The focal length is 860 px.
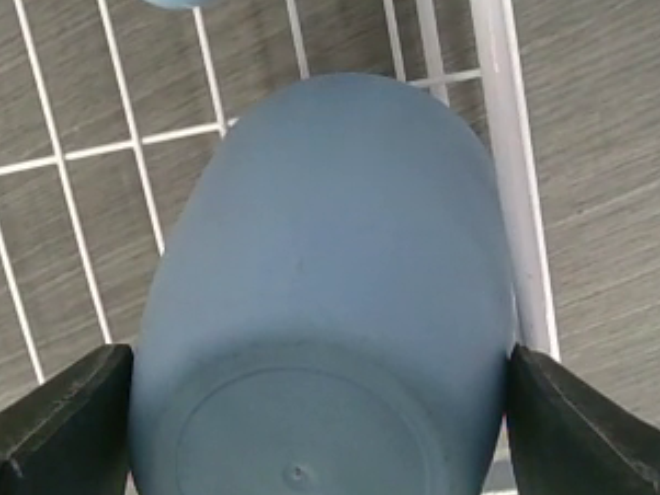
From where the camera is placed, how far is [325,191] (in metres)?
0.14

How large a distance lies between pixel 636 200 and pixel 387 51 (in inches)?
3.72

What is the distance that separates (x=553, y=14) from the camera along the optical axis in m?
0.27

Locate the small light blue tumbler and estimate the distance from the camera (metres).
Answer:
[312, 344], 0.117 metres

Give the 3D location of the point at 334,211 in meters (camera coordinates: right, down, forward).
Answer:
(0.001, -0.006, 0.136)

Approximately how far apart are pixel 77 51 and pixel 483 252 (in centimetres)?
19.8

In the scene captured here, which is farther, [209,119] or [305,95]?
[209,119]

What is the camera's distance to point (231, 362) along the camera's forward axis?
11.9 cm

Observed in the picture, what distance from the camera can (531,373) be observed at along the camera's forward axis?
130mm

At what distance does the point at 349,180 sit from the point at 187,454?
0.05m

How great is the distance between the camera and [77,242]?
31.2 centimetres

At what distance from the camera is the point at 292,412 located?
0.394 feet

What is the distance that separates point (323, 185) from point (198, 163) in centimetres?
16.5

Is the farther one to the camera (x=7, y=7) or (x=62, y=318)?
(x=62, y=318)

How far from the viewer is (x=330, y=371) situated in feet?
0.39

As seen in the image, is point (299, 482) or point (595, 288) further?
point (595, 288)

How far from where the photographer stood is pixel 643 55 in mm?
268

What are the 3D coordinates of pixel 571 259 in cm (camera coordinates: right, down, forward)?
(8.1, 0.4, 28.8)
